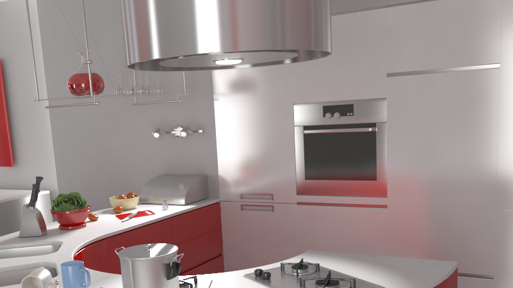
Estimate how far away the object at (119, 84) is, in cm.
367.3
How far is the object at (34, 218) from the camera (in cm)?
316.4
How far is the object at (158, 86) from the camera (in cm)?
385.6
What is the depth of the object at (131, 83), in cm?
375.7
